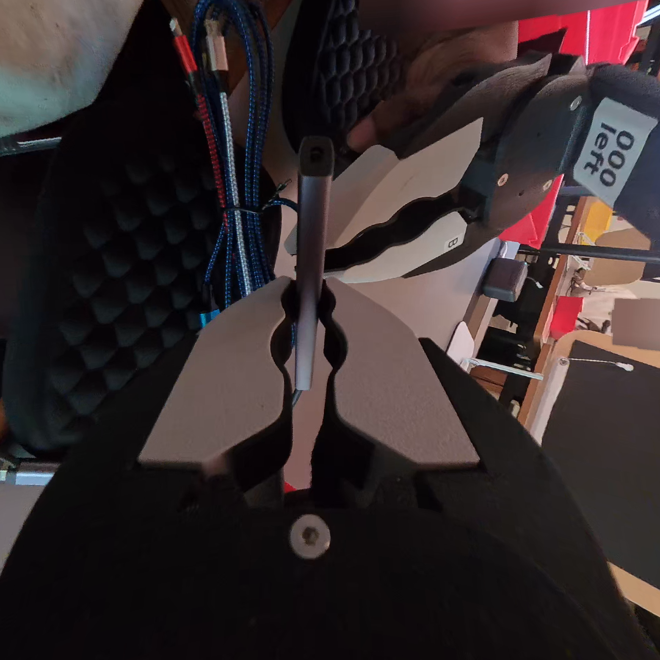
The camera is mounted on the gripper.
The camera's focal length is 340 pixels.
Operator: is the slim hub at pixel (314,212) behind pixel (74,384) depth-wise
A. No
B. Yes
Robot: A
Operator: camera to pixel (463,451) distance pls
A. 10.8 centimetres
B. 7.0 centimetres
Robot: B
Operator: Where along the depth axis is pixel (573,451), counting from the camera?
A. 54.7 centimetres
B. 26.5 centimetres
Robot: A
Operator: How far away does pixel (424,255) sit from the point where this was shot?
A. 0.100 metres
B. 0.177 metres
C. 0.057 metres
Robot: B
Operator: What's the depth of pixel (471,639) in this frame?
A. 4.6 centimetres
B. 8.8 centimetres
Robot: A
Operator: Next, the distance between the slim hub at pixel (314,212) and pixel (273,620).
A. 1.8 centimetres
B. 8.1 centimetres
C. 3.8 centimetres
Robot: B
